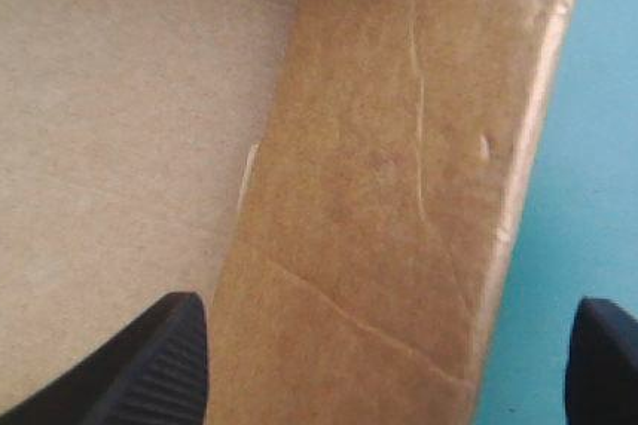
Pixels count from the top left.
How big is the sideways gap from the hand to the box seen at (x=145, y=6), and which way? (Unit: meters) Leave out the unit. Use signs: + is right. -0.081
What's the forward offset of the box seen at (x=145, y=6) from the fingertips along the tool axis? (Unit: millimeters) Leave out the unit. 147
